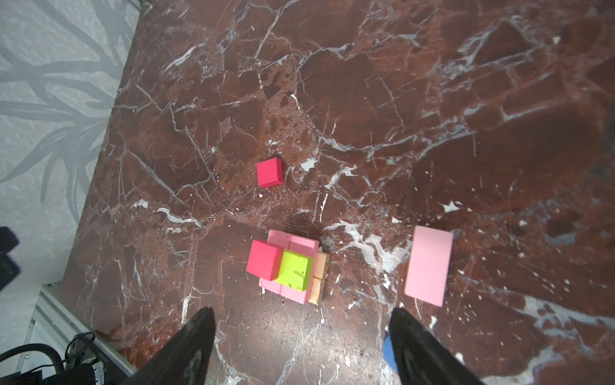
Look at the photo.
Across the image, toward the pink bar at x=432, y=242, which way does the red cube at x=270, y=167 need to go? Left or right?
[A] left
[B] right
[B]
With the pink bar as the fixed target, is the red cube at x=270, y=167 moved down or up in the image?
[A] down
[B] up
[A]
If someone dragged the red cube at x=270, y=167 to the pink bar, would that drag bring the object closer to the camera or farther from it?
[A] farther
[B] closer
[B]
